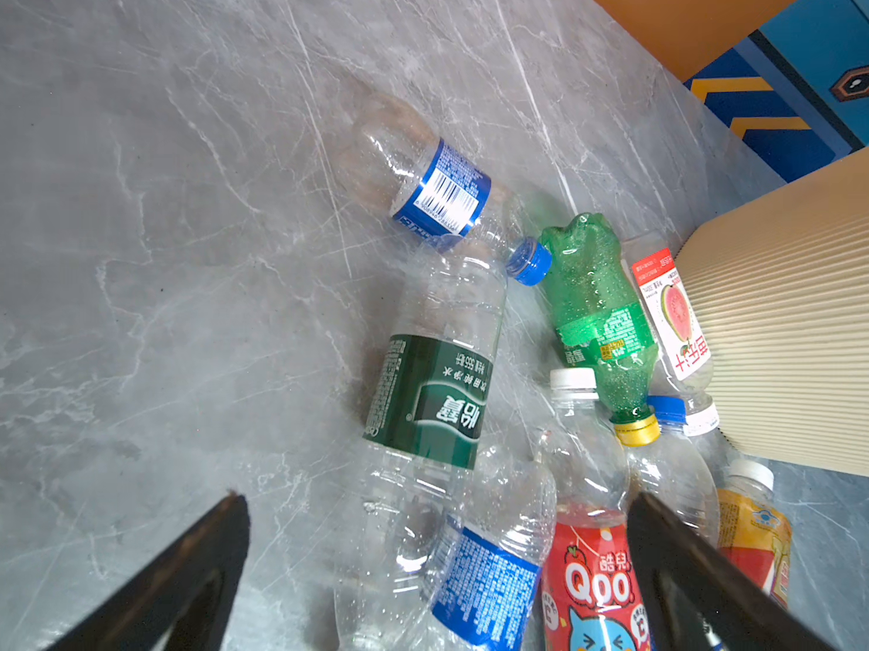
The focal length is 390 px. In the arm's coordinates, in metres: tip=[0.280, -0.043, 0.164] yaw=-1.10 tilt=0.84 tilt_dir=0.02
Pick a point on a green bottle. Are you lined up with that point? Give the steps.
Green bottle: pixel (596, 307)
Where the gripper would land if lowered straight down: (318, 457)
Gap right in the picture ≈ 0.172 m
Gap up in the picture ≈ 0.089 m
Picture right, in the arm's axes = (cos(yaw), sin(yaw)) = (cos(-1.10), sin(-1.10)) = (0.454, -0.891)
Picture up, in the arm's axes = (-sin(yaw), cos(yaw)) = (0.891, 0.454)
Move = gap right × picture right + gap up × picture up = 0.172 × (0.454, -0.891) + 0.089 × (0.891, 0.454) = (0.157, -0.113) m
New position = tip + move = (0.280, -0.043) + (0.157, -0.113) = (0.437, -0.156) m
Distance to move = √(0.157² + (-0.113)²) = 0.193 m
Lined up (within 0.02 m)? 0.193 ≥ 0.02, so no
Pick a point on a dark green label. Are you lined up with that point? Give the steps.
Dark green label: pixel (428, 405)
Where the gripper would land if lowered straight down: (318, 457)
Gap right in the picture ≈ 0.040 m
Gap up in the picture ≈ 0.027 m
Picture right, in the arm's axes = (cos(yaw), sin(yaw)) = (cos(-1.10), sin(-1.10)) = (0.454, -0.891)
Picture up, in the arm's axes = (-sin(yaw), cos(yaw)) = (0.891, 0.454)
Move = gap right × picture right + gap up × picture up = 0.040 × (0.454, -0.891) + 0.027 × (0.891, 0.454) = (0.042, -0.023) m
New position = tip + move = (0.280, -0.043) + (0.042, -0.023) = (0.322, -0.066) m
Distance to move = √(0.042² + (-0.023)²) = 0.048 m
Lined up (within 0.02 m)? 0.048 ≥ 0.02, so no
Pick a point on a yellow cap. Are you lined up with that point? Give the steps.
Yellow cap: pixel (639, 432)
Where the gripper would land if lowered straight down: (318, 457)
Gap right in the picture ≈ 0.214 m
Gap up in the picture ≈ 0.009 m
Picture right, in the arm's axes = (cos(yaw), sin(yaw)) = (cos(-1.10), sin(-1.10)) = (0.454, -0.891)
Picture up, in the arm's axes = (-sin(yaw), cos(yaw)) = (0.891, 0.454)
Move = gap right × picture right + gap up × picture up = 0.214 × (0.454, -0.891) + 0.009 × (0.891, 0.454) = (0.105, -0.187) m
New position = tip + move = (0.280, -0.043) + (0.105, -0.187) = (0.385, -0.230) m
Distance to move = √(0.105² + (-0.187)²) = 0.214 m
Lined up (within 0.02 m)? 0.214 ≥ 0.02, so no
